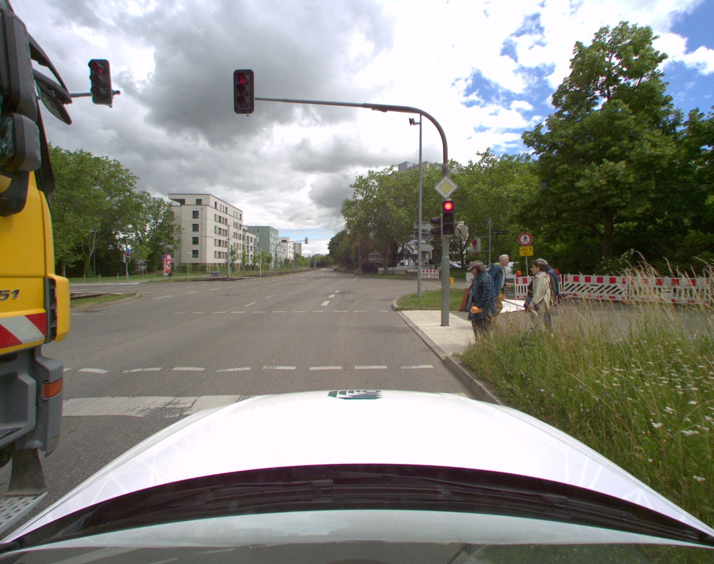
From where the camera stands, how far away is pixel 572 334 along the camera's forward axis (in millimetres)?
3798

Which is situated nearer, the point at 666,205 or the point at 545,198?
the point at 666,205

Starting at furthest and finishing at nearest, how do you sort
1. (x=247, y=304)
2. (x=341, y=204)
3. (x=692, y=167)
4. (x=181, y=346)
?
(x=341, y=204), (x=692, y=167), (x=247, y=304), (x=181, y=346)

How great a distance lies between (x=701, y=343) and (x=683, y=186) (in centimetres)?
1348

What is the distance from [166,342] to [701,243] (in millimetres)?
19657

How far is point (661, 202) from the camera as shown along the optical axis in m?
13.0

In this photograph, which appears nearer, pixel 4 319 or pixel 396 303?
pixel 4 319

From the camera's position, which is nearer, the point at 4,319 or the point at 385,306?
the point at 4,319

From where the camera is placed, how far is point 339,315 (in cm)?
1006

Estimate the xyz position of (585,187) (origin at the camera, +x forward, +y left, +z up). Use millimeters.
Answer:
(12499, -8728, 3601)

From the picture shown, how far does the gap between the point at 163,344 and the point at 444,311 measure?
803 cm

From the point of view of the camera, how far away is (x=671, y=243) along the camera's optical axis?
14655 millimetres

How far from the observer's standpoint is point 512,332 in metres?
4.35

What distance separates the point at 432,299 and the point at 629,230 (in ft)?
34.4

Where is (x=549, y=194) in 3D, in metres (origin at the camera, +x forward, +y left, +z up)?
(16.60, -9.79, 4.43)

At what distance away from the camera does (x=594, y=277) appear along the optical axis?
13564 mm

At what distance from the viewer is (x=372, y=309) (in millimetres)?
11592

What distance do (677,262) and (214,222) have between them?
257 feet

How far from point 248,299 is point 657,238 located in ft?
64.7

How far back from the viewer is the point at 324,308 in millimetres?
11835

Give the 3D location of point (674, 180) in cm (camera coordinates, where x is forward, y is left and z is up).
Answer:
(1249, -1208, 384)

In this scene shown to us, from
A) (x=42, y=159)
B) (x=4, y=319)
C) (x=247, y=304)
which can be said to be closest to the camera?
(x=42, y=159)

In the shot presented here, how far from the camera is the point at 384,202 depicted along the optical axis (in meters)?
41.9
